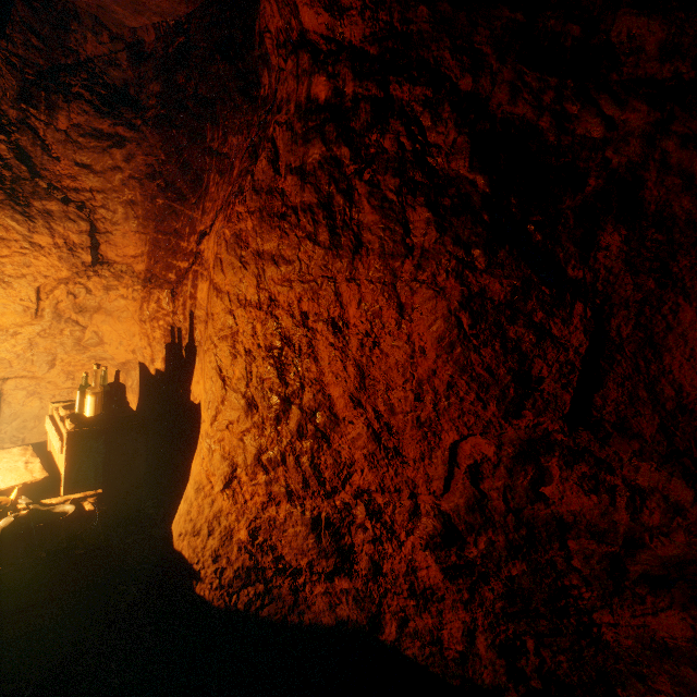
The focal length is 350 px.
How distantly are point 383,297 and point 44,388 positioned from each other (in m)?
4.23

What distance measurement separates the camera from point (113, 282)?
377 centimetres

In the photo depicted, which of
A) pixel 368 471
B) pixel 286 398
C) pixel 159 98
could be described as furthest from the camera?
pixel 159 98

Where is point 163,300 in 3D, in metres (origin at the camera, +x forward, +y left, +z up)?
(3.47, 1.84, 0.48)

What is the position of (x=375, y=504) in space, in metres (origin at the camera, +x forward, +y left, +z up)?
(2.05, -0.16, -0.92)

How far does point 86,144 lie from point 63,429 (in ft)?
9.03

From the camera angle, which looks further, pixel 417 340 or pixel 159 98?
pixel 159 98

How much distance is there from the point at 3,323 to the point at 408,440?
13.1 ft

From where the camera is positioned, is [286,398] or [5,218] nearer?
[286,398]

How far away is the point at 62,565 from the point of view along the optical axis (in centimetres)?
221

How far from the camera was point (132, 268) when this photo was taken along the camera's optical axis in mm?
3680

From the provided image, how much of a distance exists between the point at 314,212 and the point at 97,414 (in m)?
2.52

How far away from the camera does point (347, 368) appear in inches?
76.4

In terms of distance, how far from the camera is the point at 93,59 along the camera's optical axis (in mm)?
3379

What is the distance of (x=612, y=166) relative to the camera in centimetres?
120

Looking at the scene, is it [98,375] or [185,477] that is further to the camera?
[185,477]

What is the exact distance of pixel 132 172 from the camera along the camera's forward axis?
3.46 m

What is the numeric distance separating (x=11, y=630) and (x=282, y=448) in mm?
1958

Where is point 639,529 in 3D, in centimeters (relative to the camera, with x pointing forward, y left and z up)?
(134, -112, -70)

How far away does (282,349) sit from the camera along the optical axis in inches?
85.8

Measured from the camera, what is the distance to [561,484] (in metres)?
1.50

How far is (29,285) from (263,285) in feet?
8.83

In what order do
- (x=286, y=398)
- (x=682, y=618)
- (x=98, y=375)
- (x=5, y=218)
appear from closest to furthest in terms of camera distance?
(x=682, y=618), (x=286, y=398), (x=98, y=375), (x=5, y=218)
